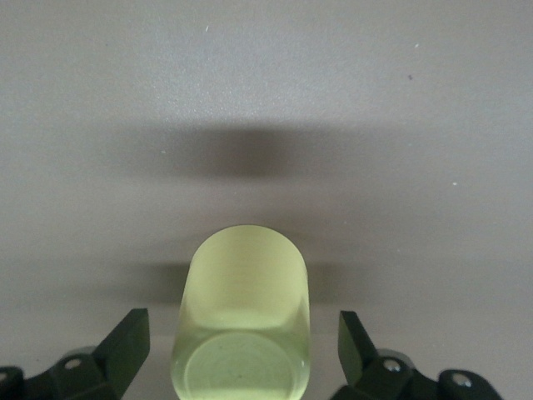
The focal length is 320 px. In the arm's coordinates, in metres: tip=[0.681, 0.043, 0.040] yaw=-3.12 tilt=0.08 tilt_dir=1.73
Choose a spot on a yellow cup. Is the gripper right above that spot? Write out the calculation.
Yellow cup: at (241, 321)
Spot straight below the gripper: (247, 318)
Gap right in the image: about -0.001 m
Gap up in the image: about 0.022 m
Image right, in the arm's axes = (cos(yaw), sin(yaw)) = (cos(-3.12), sin(-3.12)) = (-1.000, -0.022)
Image up, in the arm's axes = (-sin(yaw), cos(yaw)) = (0.022, -1.000)
Move = gap right * image right + gap up * image up = -0.001 * (-1.000, -0.022) + 0.022 * (0.022, -1.000) = (0.001, -0.022) m
Goal = tip + move = (0.681, 0.043) + (0.001, -0.022) = (0.682, 0.021) m
Distance to move = sqrt(0.001^2 + (-0.022)^2) = 0.022 m
Lined up (within 0.02 m)? 0.022 >= 0.02, so no
